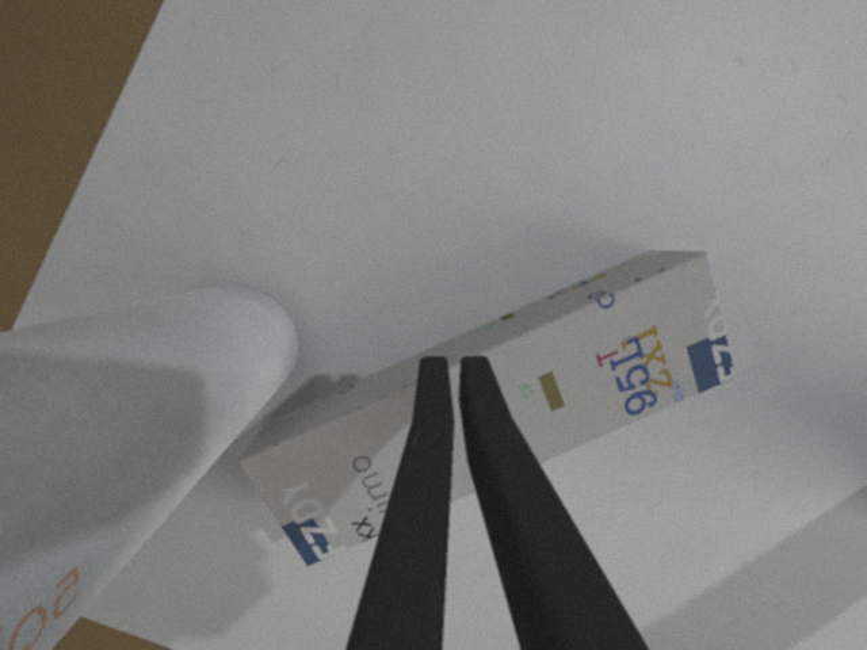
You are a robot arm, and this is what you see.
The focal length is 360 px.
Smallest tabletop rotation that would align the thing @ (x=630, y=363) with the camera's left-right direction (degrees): 24
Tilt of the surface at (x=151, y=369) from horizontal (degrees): 90
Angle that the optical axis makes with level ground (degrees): 77
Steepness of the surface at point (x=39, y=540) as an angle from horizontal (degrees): 90
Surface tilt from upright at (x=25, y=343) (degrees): 0
